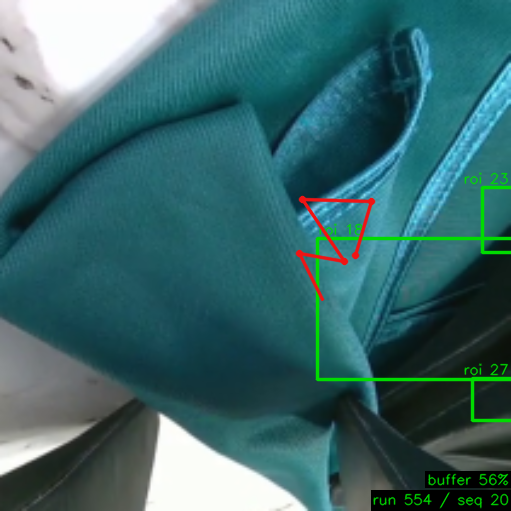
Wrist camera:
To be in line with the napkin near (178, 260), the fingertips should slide 1.1 cm to the left.
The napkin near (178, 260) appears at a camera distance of 10.8 cm.
